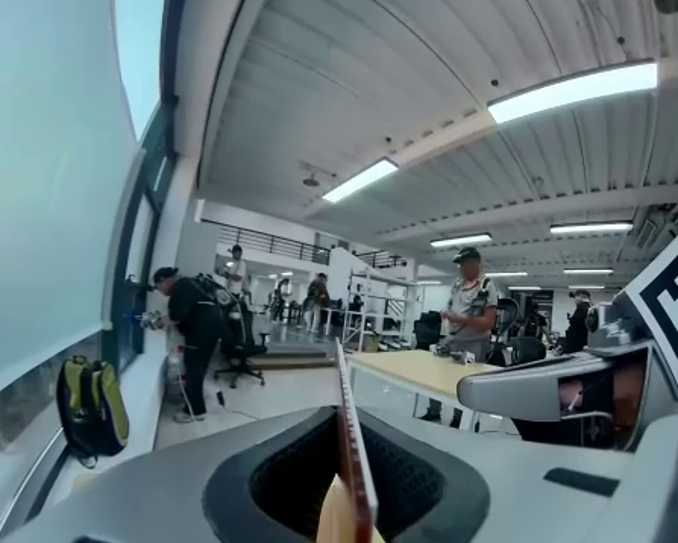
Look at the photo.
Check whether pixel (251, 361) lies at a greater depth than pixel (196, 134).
Yep.

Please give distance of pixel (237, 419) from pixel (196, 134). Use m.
2.7 m.

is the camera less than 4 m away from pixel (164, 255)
Yep.

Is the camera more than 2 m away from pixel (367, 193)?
Yep.

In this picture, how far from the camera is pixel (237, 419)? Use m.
1.6 m.

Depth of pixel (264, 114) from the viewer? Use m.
2.0 m.

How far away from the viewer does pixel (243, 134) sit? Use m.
2.3 m.

